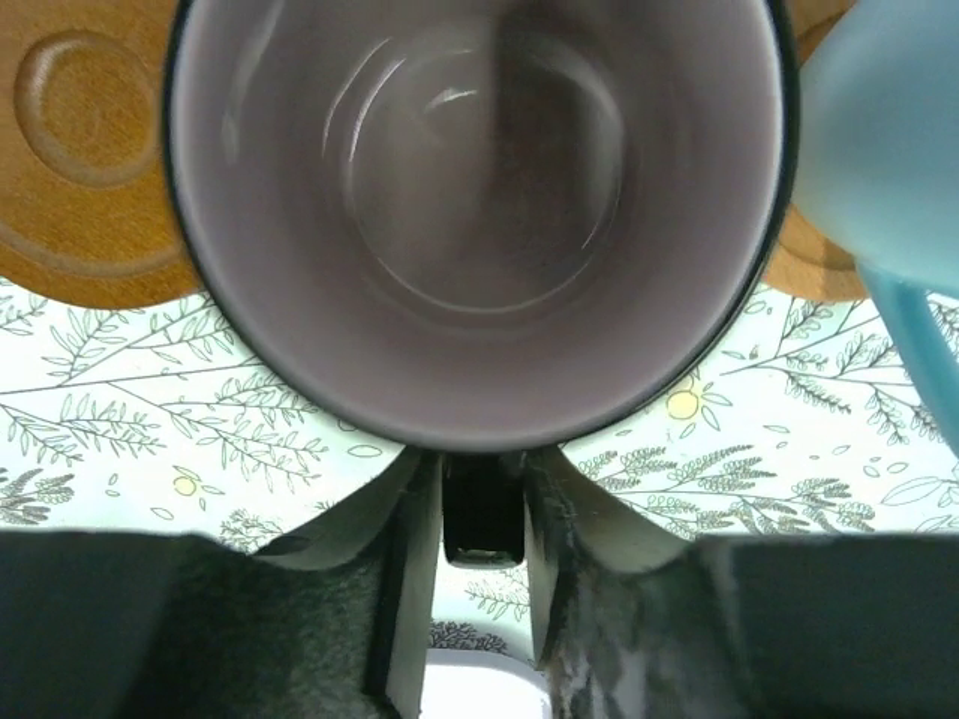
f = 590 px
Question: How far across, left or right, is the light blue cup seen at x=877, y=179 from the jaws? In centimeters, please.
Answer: right by 7.6

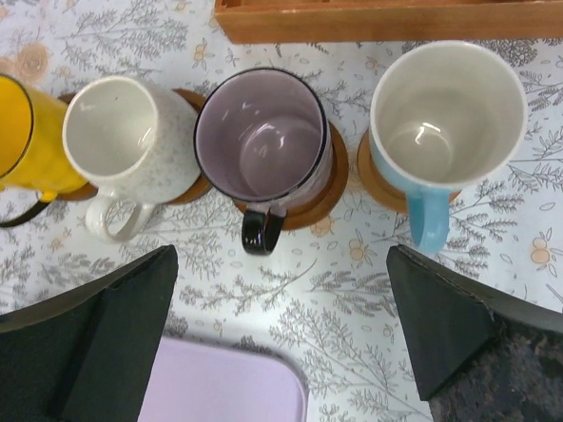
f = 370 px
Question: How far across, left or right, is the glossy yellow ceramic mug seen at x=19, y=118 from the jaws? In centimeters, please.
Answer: left by 24.2

